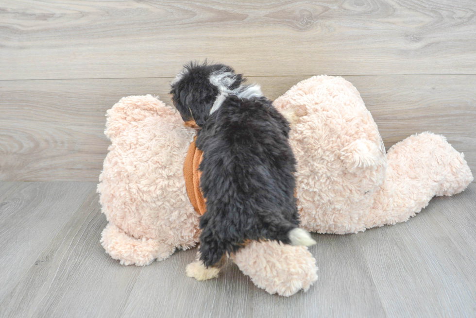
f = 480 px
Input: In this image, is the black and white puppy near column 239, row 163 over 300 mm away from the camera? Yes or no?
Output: Yes
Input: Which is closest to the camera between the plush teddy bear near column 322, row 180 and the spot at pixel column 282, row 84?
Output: The plush teddy bear near column 322, row 180 is nearer.
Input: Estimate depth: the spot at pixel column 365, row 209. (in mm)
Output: Close to 816 mm.
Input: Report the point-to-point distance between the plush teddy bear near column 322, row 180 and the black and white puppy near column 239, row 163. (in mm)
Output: They're about 189 mm apart.
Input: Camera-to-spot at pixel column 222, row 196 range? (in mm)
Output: The spot at pixel column 222, row 196 sits about 645 mm away.
